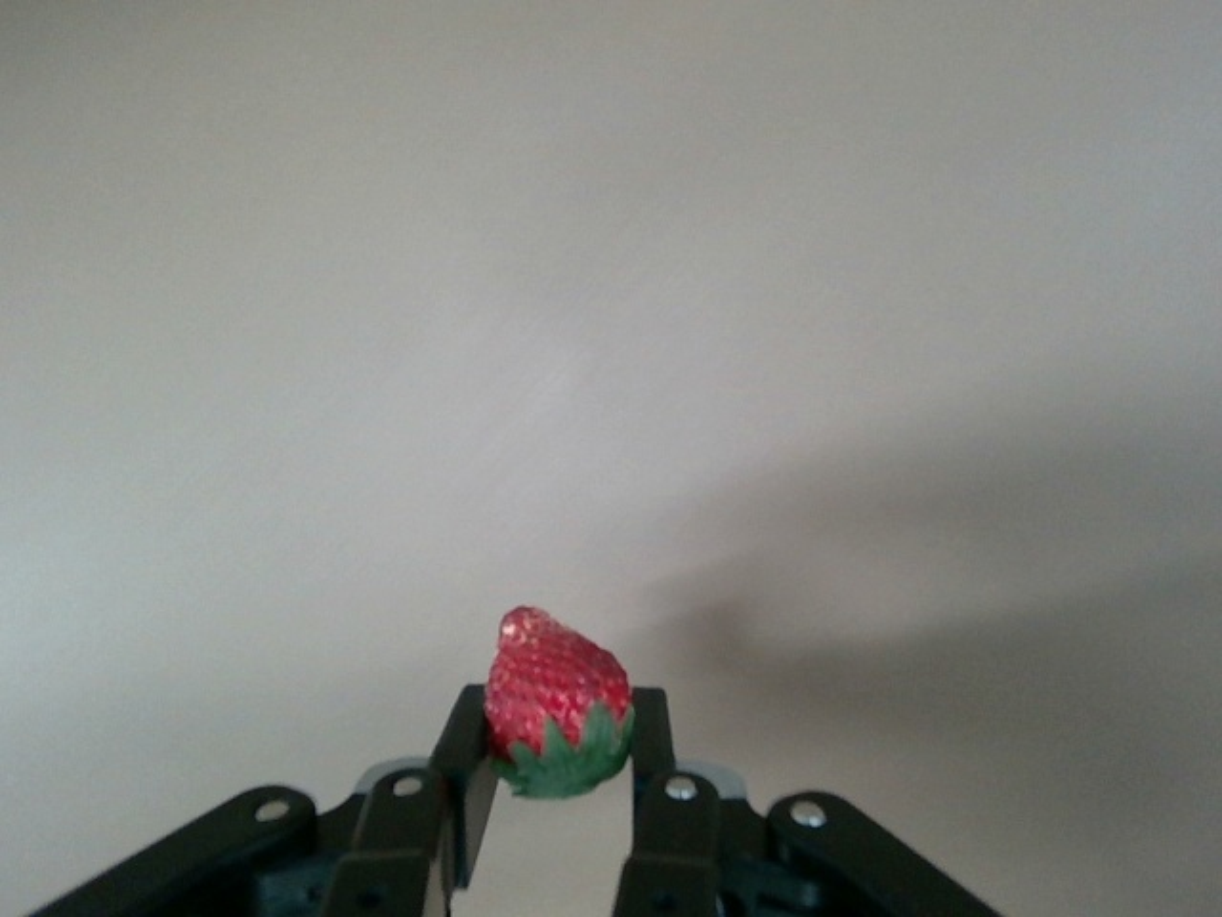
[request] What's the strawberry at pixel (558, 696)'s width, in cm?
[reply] approximately 2.9 centimeters
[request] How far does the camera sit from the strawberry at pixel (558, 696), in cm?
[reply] approximately 14.1 centimeters
